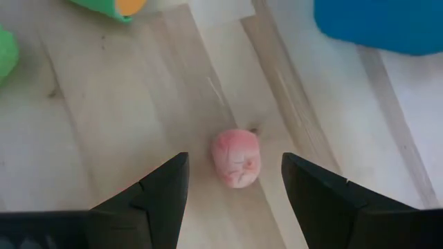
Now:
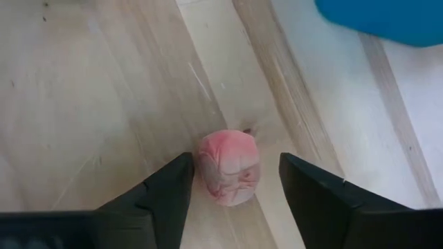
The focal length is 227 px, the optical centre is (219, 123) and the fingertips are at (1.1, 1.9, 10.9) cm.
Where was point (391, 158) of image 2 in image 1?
[386, 155]
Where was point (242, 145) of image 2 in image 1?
[246, 141]
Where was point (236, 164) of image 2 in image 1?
[241, 156]
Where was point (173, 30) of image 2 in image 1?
[195, 51]
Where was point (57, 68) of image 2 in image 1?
[110, 84]
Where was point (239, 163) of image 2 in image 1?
[243, 155]
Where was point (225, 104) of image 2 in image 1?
[236, 108]
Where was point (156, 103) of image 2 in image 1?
[180, 110]
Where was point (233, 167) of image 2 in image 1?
[239, 157]
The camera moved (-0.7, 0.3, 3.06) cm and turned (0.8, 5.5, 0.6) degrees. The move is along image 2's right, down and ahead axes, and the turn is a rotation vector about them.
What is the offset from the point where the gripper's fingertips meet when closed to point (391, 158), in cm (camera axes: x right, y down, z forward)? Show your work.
Same point in image 1: (386, 155)
Lens distortion: small
Corrected for the turn = (386, 155) rotated by (-0.8, -5.5, -0.6) degrees = (355, 155)
Parallax in x = 355 - 391 = -36 px
Pixels from centre = 355 - 219 = 136 px
Depth = (focal length · move right - pixels from centre · move ahead) / parallax = (227 · (-0.7) - 136 · 3.06) / (-36) = (-158.9 - 416.16) / (-36) = -575.06 / (-36) = 16.0 cm
Right of the camera ≈ 12.3 cm
Down from the camera ≈ 2.5 cm
From the fingertips = (right, down, depth) - fingertips = (12.3, 2.5, 16.0) - (1.1, 1.9, 10.9) = (11.2, 0.6, 5.1) cm
Between the fingers? no
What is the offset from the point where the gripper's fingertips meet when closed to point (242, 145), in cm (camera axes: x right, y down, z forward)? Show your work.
Same point in image 1: (246, 141)
Lens distortion: small
Corrected for the turn = (246, 141) rotated by (-0.8, -5.5, -0.6) degrees = (224, 144)
Parallax in x = 224 - 242 = -18 px
Pixels from centre = 224 - 219 = 5 px
Depth = (focal length · move right - pixels from centre · move ahead) / parallax = (227 · (-0.7) - 5 · 3.06) / (-18) = (-158.9 - 15.3) / (-18) = -174.2 / (-18) = 9.7 cm
Right of the camera = (x - centre x) · depth / focal length = (242 - 219) · 9.7 / 227 = 1.0 cm
Down from the camera = (y - centre y) · depth / focal length = (145 - 123) · 9.7 / 227 = 0.9 cm
From the fingertips = (right, down, depth) - fingertips = (1.0, 0.9, 9.7) - (1.1, 1.9, 10.9) = (-0.1, -1.0, -1.2) cm
Between the fingers? maybe
